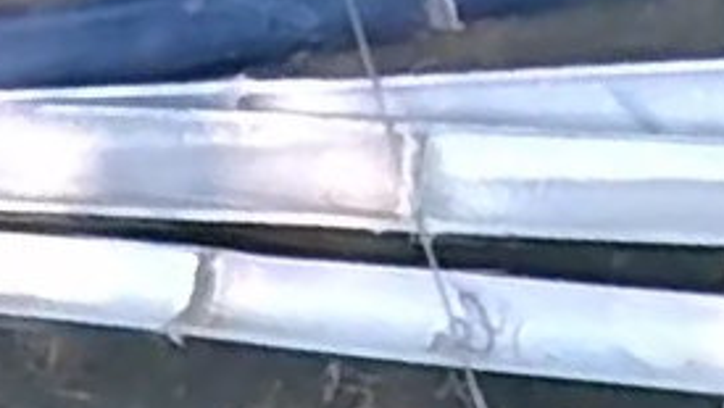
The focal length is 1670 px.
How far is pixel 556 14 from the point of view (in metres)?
1.45

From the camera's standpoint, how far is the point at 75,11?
1.44m

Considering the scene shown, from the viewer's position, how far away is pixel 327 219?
1.28 m

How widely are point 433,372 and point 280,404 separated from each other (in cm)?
11.7

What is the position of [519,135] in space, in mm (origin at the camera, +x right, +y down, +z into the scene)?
(124, -54, 1313)

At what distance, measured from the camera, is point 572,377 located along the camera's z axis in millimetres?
1217

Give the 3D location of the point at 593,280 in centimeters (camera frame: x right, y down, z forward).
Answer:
(17.6, 5.8, 126.1)

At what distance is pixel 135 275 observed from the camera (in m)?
1.27

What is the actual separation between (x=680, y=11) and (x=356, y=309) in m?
0.43

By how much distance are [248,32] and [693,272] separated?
0.43 meters

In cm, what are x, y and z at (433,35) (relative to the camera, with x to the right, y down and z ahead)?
(6.1, -14.4, 143.8)

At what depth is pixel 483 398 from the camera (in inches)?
46.97

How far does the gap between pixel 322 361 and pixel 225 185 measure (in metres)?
0.16

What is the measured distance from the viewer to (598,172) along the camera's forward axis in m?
1.30

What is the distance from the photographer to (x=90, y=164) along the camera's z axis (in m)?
1.32

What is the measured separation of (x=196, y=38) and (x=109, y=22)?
7.3cm

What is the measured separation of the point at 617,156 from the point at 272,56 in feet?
1.03

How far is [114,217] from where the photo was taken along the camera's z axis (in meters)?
1.30
